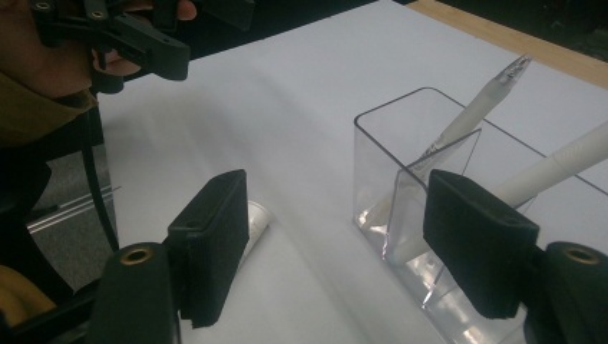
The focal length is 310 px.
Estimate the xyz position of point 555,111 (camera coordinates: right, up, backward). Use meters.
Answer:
(0.263, 0.063, -0.323)

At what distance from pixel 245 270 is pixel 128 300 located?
0.183m

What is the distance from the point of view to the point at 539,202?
0.526 ft

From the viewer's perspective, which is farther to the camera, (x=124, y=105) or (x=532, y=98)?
(x=124, y=105)

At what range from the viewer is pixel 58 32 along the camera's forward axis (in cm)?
16.4

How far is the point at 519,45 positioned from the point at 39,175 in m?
0.648

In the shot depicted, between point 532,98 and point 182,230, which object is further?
point 532,98

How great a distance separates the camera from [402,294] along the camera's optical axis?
21.0cm

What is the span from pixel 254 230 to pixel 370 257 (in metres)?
0.089

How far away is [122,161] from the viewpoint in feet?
1.069

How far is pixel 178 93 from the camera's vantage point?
15.87 inches

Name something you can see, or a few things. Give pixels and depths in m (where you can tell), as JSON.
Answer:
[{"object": "holder", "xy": [416, 165], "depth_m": 0.162}, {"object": "tube", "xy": [255, 218]}]

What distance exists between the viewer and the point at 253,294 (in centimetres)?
21.9

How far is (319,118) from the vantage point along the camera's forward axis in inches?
13.70

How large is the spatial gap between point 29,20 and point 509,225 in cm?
29.1

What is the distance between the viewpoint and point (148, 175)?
0.308 meters

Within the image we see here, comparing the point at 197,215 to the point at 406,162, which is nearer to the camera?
the point at 197,215

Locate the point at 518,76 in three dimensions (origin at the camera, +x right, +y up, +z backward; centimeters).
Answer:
(10.6, 4.7, -15.3)
